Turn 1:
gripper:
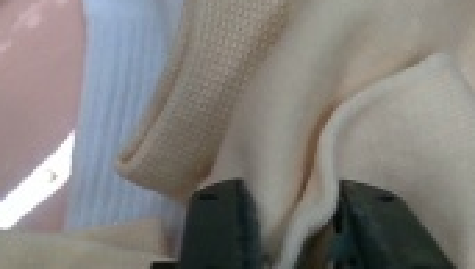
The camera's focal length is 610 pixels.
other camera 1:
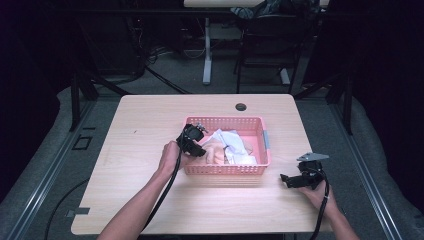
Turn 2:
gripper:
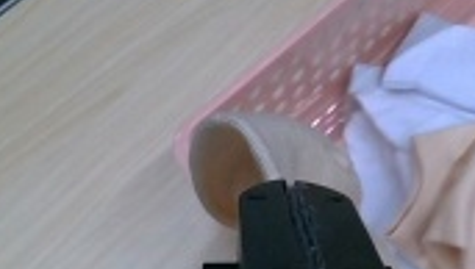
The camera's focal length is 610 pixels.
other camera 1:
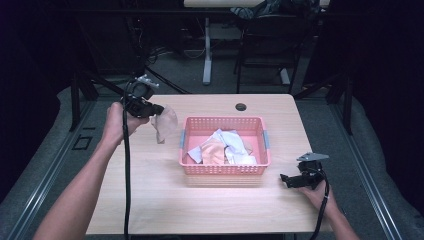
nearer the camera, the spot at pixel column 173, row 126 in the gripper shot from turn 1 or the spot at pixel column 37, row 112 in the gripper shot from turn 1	the spot at pixel column 173, row 126 in the gripper shot from turn 1
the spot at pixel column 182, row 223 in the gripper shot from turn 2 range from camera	0.362 metres
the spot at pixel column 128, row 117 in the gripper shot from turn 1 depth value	0.158 metres
